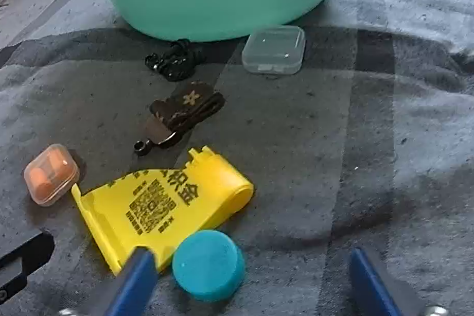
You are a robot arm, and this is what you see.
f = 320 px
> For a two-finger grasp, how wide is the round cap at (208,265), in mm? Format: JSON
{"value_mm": 32}
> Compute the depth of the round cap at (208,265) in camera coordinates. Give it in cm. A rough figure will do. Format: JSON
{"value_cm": 13}
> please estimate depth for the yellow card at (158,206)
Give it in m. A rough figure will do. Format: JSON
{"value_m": 0.15}
